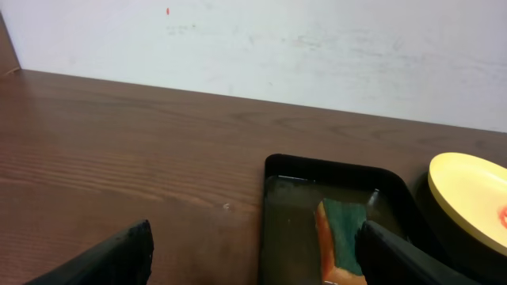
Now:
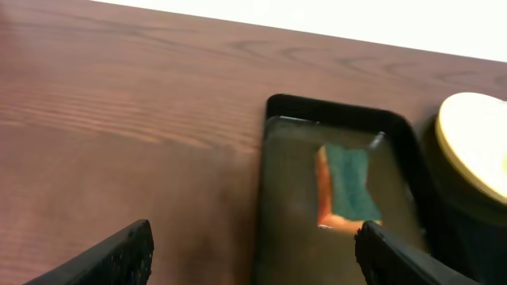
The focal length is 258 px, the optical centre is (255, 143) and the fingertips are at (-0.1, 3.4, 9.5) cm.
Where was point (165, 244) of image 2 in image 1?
out of view
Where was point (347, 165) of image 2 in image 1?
[346, 219]
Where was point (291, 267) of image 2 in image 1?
out of view
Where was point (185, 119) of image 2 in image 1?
[188, 179]
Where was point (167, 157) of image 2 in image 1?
[169, 215]
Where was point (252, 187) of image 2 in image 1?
[253, 244]
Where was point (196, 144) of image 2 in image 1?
[197, 202]
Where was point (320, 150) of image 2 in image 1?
[319, 206]
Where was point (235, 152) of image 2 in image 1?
[235, 210]
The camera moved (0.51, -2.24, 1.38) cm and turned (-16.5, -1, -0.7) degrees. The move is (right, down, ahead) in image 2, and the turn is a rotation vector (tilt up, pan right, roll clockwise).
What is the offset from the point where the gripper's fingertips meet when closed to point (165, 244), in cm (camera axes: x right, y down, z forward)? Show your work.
Same point in image 1: out of view, so can't triangulate
Depth by eye ≈ 22.8 cm
Right of the camera ≈ -8.1 cm
Down from the camera ≈ 9.0 cm
From the fingertips = (right, down, depth) - fingertips = (-8.1, 9.0, 22.8) - (-0.1, 3.4, 9.5) = (-8.0, 5.6, 13.3) cm
If I closed now, would that point be between the fingertips? no
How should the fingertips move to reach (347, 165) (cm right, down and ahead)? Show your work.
Same point in image 1: (346, 219)
Lens distortion: small
Corrected for the turn = (346, 219) rotated by (16.5, 1, 0.7) degrees = (347, 144)
Disparity in y = 144 - 165 = -21 px
Pixels from centre = 144 - 143 = 1 px
Depth = (focal length × move down - pixels from centre × move ahead) / disparity = (258 × (-2.24) - 1 × 1.38) / (-21) = (-577.92 - 1.38) / (-21) = -579.3 / (-21) = 27.6 cm
Right of the camera = (x - centre x) × depth / focal length = (347 - 255) × 27.6 / 258 = 9.8 cm
Down from the camera = (y - centre y) × depth / focal length = (165 - 143) × 27.6 / 258 = 2.4 cm
From the fingertips = (right, down, depth) - fingertips = (9.8, 2.4, 27.6) - (-0.1, 3.4, 9.5) = (9.9, -1.0, 18.1) cm
If I closed now, would that point be between the fingertips? no
